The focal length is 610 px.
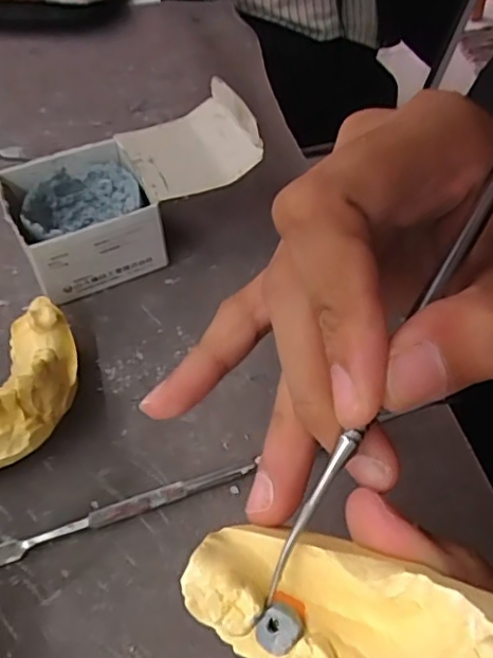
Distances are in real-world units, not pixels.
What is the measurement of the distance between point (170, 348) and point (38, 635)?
105 mm

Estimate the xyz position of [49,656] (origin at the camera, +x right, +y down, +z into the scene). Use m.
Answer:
(-0.055, 0.091, 0.177)

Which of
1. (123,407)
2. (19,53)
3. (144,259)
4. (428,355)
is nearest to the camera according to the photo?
(428,355)

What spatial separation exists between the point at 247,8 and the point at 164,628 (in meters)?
0.806

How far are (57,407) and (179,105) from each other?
0.214 m

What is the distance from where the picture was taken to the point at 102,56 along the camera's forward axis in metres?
0.382

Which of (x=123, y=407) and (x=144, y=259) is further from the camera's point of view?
(x=144, y=259)

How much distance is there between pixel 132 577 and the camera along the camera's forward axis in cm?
19.0

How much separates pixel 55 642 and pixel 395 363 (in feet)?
0.426

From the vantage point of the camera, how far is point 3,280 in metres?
0.268

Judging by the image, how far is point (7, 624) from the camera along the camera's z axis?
0.183 m

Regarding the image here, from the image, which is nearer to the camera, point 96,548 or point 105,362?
point 96,548

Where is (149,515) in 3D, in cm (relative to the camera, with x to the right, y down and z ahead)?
(-3.1, 5.9, 20.1)

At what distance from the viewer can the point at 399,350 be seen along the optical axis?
12.1 cm

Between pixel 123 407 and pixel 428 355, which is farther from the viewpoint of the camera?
pixel 123 407

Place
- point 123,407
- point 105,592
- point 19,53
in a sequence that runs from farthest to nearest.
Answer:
1. point 19,53
2. point 123,407
3. point 105,592

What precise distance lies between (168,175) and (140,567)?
15.1 centimetres

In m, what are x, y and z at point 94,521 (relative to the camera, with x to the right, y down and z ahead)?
(-0.047, 0.060, 0.197)

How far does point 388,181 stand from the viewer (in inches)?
4.79

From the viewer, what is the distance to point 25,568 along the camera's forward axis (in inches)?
7.57

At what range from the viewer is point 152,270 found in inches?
10.61

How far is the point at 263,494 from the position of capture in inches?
5.39
